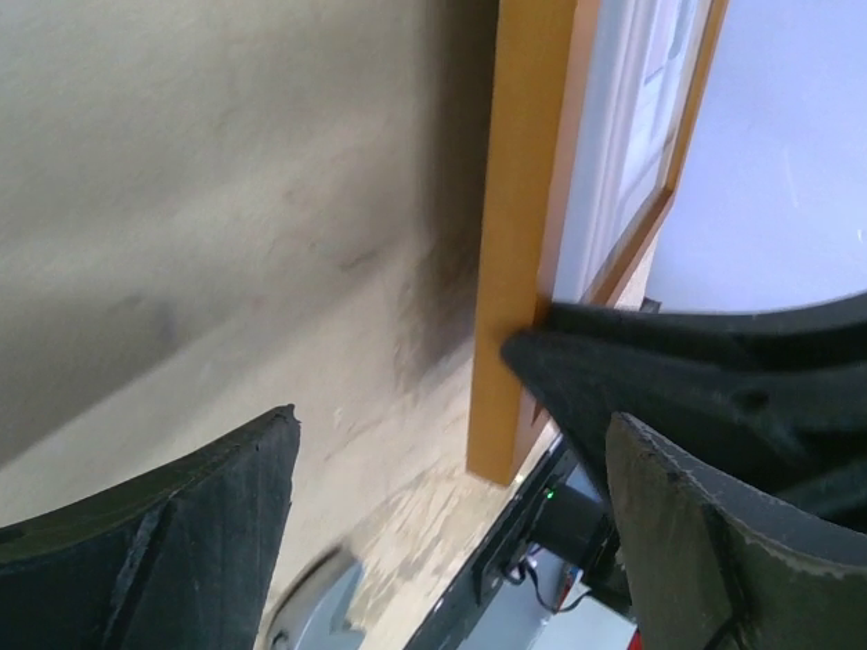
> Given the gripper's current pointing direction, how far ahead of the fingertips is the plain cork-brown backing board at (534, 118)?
Approximately 6.8 centimetres
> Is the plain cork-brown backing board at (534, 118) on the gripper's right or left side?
Right
